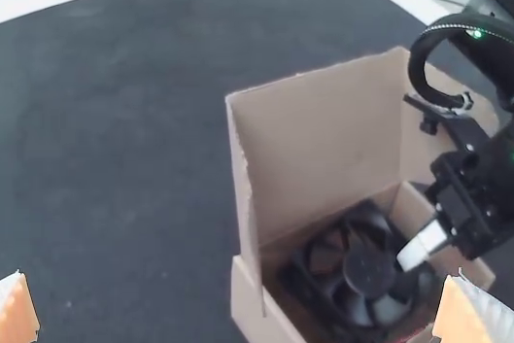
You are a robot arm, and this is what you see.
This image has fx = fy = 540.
* **the cooling fan at pixel (346,276) width (real) (millimeters):** 93
* **camera range to the cooling fan at pixel (346,276) (millimeters):** 377
